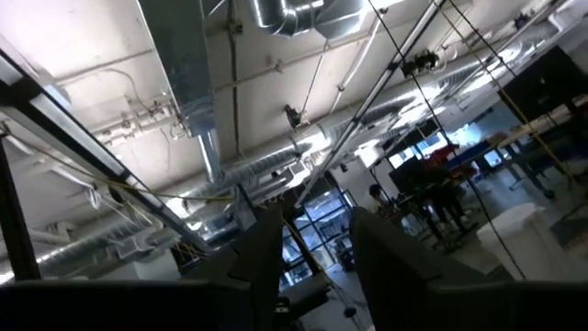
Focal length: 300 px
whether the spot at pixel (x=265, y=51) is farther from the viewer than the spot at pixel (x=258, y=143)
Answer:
No.
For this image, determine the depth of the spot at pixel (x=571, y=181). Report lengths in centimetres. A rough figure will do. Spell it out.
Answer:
Three hundred eighty-five centimetres.
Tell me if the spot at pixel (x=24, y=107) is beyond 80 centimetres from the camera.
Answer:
Yes.
